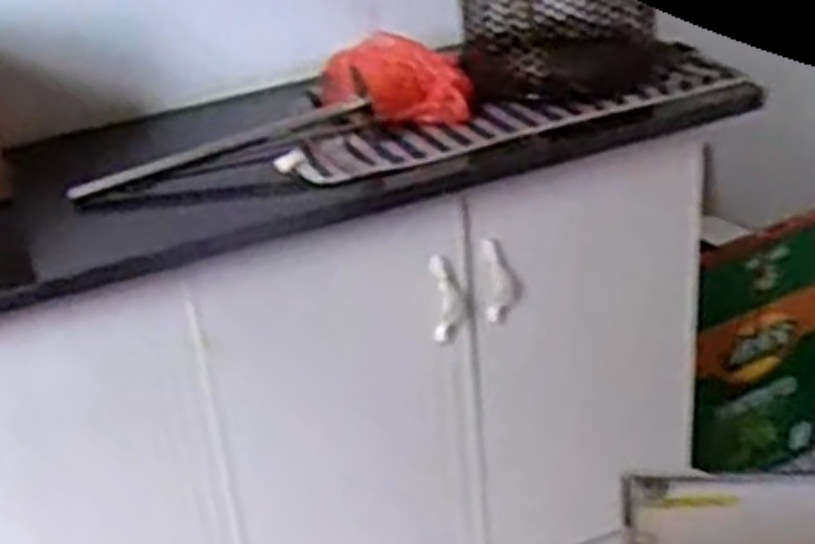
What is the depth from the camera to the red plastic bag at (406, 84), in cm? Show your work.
Opposite edges: (327, 60), (472, 101)
Physical size parallel to the image plane ≈ 20.7 cm
Size in pixels = √((472 - 327)² + (101 - 60)²) = 151 px
Focal length ≈ 1090 px
Depth = focal length × physical size / size in pixels = 1090 × 20.7 / 151 = 149.4 cm
